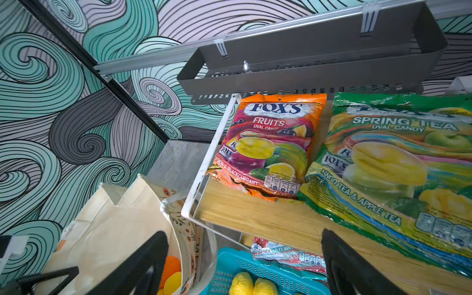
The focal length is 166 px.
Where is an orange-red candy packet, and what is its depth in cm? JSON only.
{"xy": [268, 143], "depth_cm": 20.1}
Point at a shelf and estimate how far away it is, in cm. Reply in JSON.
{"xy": [268, 219], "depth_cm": 18.6}
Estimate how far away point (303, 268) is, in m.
0.275
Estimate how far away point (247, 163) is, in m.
0.195
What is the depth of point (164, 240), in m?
0.092
